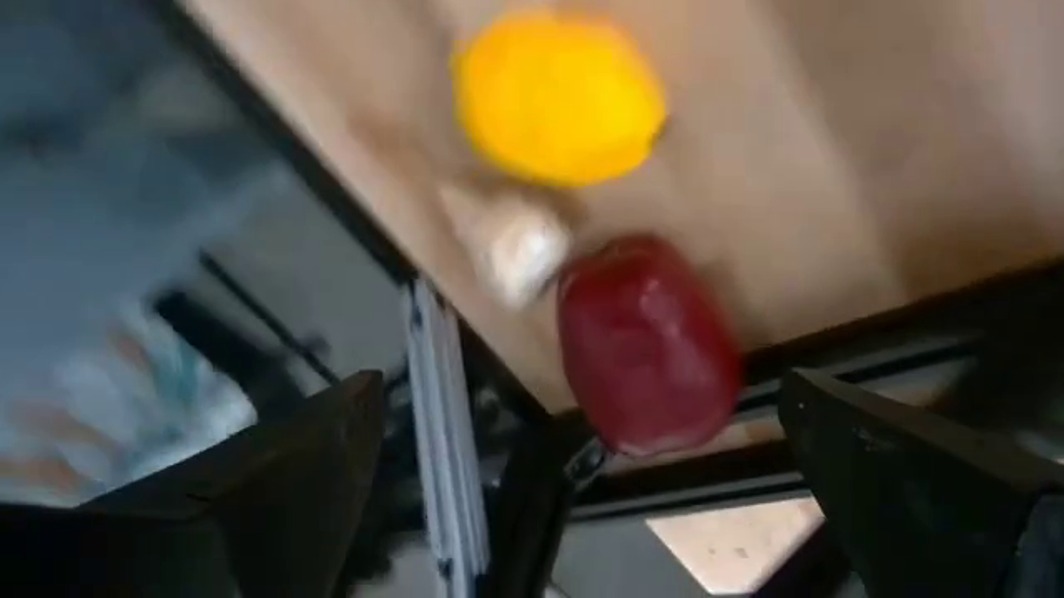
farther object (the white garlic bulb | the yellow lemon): The white garlic bulb.
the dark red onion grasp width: 6.9 cm.
